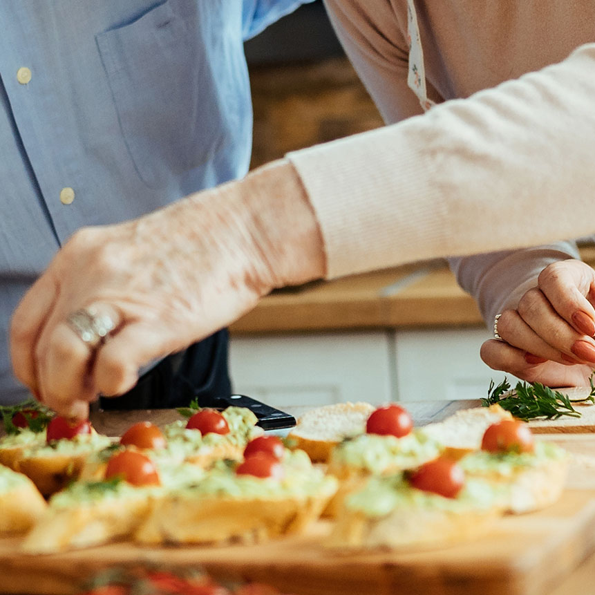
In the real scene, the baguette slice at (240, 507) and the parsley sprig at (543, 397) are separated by 311 millimetres, point to point.
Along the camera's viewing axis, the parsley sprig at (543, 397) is 947 millimetres out.
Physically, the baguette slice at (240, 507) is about 97 millimetres in length.
